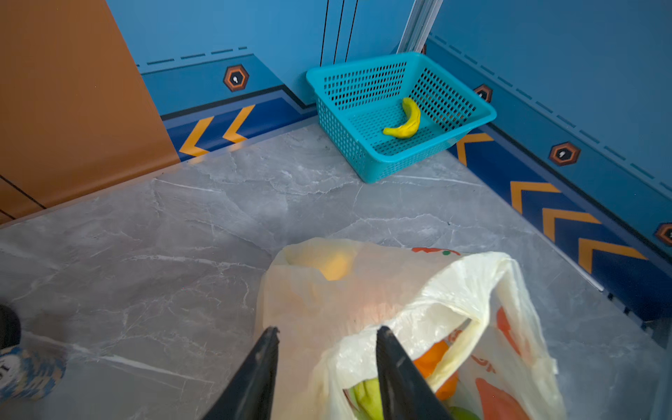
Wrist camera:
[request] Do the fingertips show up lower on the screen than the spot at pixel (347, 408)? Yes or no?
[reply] No.
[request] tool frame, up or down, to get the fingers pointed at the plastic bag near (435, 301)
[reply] Down.
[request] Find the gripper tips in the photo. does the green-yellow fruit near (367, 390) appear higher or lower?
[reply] Lower.
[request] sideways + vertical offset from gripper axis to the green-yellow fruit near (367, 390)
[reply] Right by 4 centimeters, down by 19 centimeters.
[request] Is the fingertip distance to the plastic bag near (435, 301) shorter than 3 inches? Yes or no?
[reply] No.
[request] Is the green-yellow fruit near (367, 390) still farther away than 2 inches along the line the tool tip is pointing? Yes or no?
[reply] Yes.
